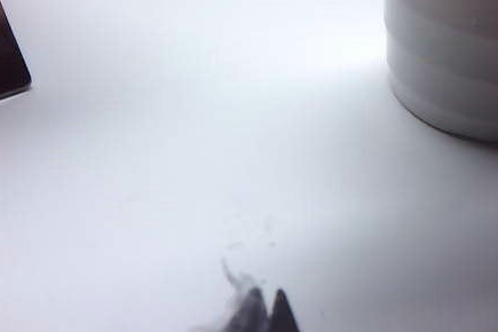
the white ribbed pot at (489, 45) side relative to gripper (left/right)	right
